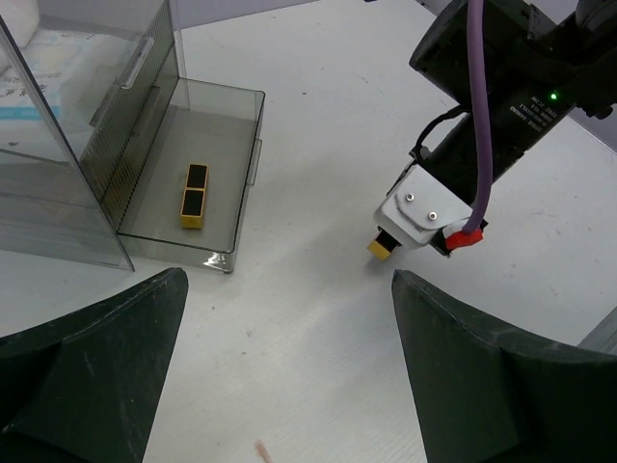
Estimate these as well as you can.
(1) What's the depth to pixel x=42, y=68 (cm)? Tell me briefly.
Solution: Relative to the camera, pixel x=42, y=68 sits at a depth of 30.1 cm.
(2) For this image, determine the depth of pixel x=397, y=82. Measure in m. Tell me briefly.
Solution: The estimated depth of pixel x=397, y=82 from the camera is 0.624 m.
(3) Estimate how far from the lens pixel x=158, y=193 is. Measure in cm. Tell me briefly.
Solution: The distance from the camera to pixel x=158, y=193 is 44.6 cm.
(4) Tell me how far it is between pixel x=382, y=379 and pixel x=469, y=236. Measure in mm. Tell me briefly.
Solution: Pixel x=382, y=379 and pixel x=469, y=236 are 190 mm apart.
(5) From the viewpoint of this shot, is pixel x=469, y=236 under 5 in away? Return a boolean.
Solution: False
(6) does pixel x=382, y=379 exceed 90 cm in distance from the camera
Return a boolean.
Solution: False
